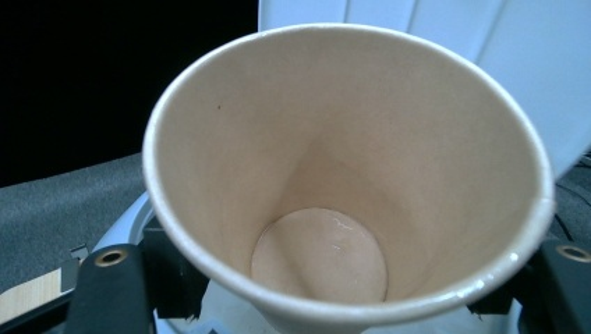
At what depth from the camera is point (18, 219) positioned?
4.008ft

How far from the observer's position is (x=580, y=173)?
143.9 cm

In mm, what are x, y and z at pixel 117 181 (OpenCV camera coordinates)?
(-801, 68, 1362)

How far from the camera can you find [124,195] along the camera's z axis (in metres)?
1.31

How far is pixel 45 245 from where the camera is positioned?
1140 millimetres

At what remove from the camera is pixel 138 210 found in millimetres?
161

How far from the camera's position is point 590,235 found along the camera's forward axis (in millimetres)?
1198

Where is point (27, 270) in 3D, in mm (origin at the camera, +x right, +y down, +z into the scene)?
(-955, 372, 1074)

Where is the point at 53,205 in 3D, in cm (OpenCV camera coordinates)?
(-102.3, 16.4, 127.3)

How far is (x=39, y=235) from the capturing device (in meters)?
1.17

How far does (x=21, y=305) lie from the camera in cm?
36.1

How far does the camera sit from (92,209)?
4.127 ft
